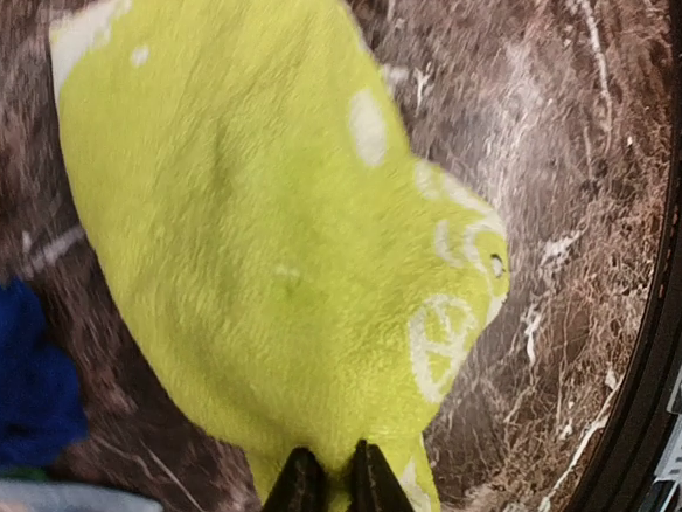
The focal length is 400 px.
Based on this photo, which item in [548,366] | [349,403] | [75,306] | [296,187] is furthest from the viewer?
[548,366]

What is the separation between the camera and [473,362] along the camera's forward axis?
7.50 inches

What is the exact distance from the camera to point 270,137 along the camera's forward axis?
136 mm

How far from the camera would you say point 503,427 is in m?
0.19

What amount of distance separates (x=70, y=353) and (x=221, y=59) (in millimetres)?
165

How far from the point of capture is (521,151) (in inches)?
7.48

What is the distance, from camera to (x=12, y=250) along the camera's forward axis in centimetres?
17.0

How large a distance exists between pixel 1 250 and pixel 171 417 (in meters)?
0.14

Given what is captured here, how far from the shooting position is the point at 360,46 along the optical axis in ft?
0.52

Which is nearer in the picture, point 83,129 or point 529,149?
point 83,129

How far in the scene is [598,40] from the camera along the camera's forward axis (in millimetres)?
193

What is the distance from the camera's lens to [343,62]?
0.15 meters

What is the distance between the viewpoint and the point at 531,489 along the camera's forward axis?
0.20m

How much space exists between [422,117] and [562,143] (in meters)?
0.08

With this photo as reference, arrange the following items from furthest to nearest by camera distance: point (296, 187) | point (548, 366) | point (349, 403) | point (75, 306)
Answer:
point (548, 366) → point (75, 306) → point (296, 187) → point (349, 403)

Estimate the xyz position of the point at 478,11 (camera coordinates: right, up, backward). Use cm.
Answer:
(7.8, 13.6, -18.7)

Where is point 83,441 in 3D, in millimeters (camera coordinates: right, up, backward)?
(-143, -104, -175)

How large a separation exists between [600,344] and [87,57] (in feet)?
1.00

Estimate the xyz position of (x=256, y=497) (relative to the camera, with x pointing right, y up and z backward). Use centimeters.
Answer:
(-4.4, -12.8, -18.4)

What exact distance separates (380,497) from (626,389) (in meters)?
0.22

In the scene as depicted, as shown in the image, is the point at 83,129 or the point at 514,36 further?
the point at 514,36

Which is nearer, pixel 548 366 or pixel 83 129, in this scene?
pixel 83 129

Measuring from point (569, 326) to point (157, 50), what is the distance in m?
0.25
